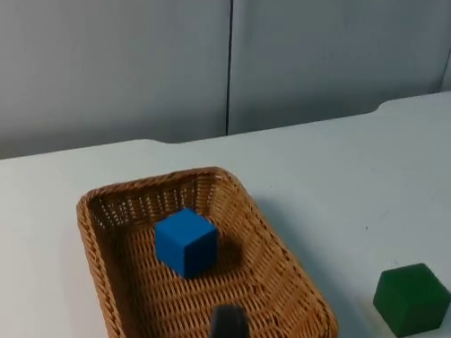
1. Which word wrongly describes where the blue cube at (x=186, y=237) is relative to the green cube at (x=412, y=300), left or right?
Right
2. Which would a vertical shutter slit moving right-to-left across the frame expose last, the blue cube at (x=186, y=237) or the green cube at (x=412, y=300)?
The blue cube
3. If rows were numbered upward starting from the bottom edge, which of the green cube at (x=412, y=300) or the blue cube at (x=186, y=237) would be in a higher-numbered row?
The blue cube
